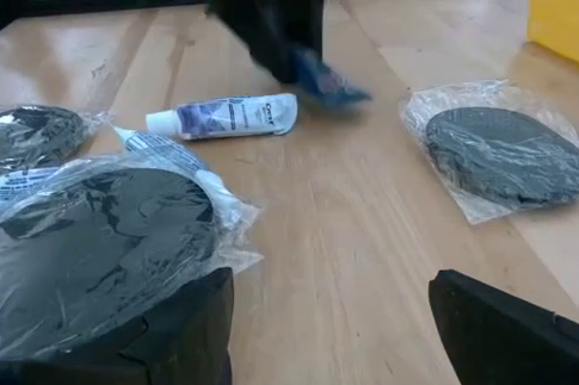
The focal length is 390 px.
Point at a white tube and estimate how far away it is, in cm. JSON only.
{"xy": [234, 117], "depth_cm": 25.2}
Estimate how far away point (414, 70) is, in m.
0.33
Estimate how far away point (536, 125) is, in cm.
23.9
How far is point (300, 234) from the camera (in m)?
0.19
